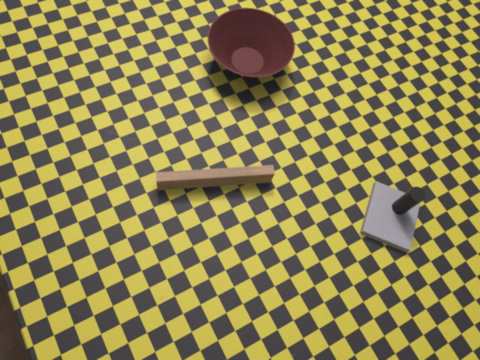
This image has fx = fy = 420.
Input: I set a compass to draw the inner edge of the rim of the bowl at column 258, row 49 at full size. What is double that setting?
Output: 10.2 cm
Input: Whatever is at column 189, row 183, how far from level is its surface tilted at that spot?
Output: 89 deg
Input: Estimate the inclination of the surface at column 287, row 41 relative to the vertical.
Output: 39 deg
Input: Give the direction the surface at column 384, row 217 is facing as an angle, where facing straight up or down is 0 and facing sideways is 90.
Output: 0 deg
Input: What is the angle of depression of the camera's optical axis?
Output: 65 deg
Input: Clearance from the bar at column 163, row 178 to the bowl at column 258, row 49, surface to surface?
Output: 10.6 cm
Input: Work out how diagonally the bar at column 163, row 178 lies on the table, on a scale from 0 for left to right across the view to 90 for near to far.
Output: 7 deg
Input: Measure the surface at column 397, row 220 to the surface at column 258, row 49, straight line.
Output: 27.2 cm
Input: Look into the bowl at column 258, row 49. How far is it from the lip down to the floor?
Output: 3.5 cm
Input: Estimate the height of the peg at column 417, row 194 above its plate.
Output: 4.2 cm
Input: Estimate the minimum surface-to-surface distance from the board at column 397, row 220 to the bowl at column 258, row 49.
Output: 16.9 cm
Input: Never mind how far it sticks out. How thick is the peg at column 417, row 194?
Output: 1.7 cm
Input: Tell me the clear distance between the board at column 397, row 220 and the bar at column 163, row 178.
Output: 11.1 cm
